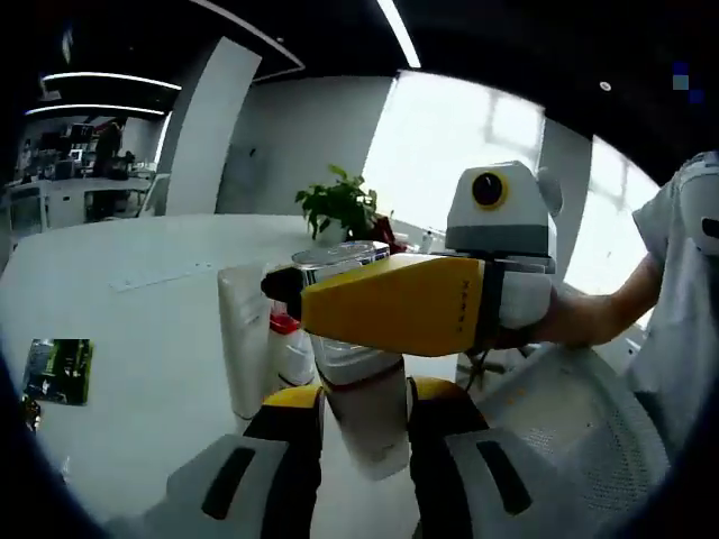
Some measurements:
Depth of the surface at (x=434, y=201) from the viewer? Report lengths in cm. 226.2 centimetres
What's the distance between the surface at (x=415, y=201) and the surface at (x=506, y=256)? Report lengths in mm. 2338 millimetres
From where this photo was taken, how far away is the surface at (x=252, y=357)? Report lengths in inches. 6.2 inches
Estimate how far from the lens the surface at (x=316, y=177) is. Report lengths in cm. 257.1 centimetres
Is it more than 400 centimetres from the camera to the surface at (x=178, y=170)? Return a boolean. false
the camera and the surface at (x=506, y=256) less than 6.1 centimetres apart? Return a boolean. false
